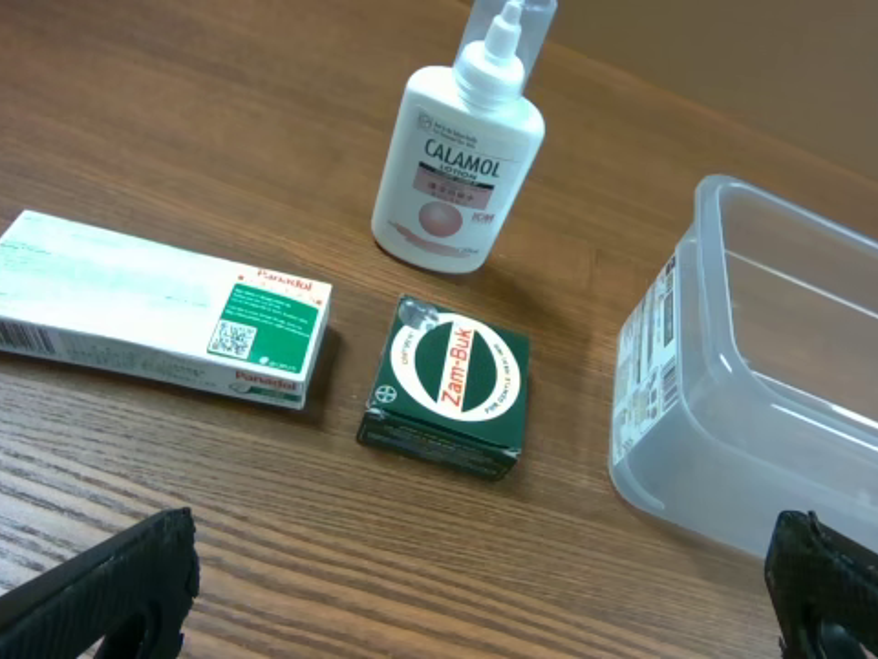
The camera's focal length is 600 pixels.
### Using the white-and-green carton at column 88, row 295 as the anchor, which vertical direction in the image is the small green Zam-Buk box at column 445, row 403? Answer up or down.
down

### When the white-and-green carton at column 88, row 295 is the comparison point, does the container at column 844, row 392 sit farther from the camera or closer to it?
farther

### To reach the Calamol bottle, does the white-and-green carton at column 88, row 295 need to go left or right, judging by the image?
right

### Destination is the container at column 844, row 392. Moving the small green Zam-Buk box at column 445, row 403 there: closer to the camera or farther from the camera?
farther

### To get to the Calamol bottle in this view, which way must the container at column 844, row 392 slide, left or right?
left

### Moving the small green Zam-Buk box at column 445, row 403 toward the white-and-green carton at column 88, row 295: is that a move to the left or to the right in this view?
left

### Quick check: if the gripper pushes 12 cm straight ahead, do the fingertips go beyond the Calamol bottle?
no

